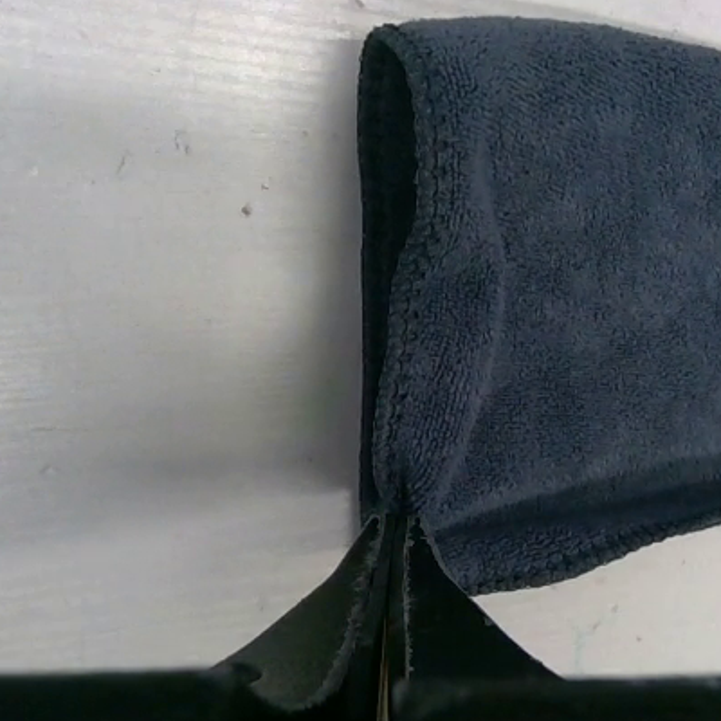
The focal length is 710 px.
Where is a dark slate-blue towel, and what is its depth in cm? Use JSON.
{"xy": [685, 283], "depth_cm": 19.4}
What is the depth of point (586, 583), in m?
0.23
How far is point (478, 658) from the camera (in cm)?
7.6
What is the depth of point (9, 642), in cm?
16.6
